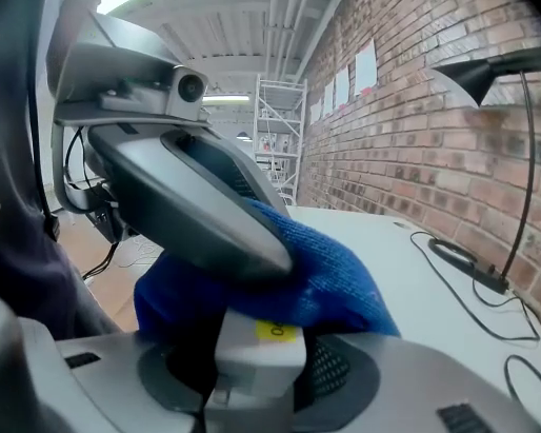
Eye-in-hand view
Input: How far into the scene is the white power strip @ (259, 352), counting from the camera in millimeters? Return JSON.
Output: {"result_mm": 45}
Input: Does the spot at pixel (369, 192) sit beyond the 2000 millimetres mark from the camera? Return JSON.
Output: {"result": false}
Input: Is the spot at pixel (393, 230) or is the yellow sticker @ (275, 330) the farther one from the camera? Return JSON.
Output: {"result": "spot at pixel (393, 230)"}
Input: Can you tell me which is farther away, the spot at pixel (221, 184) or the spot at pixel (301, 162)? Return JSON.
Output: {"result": "spot at pixel (301, 162)"}
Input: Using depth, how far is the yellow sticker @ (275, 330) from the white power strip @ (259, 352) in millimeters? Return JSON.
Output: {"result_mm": 11}
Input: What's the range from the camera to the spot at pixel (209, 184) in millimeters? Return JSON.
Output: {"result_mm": 65}
